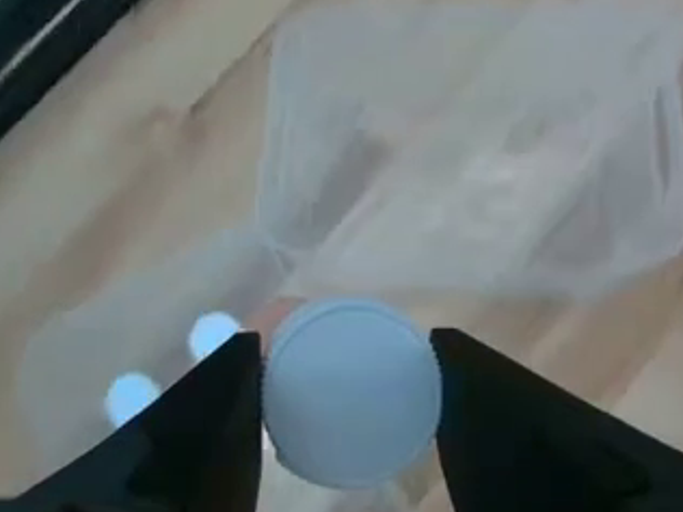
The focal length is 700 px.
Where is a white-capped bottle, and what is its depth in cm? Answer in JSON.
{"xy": [346, 394], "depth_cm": 9.8}
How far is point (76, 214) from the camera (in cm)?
44.0
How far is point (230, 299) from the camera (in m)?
0.405
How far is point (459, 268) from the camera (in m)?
0.388
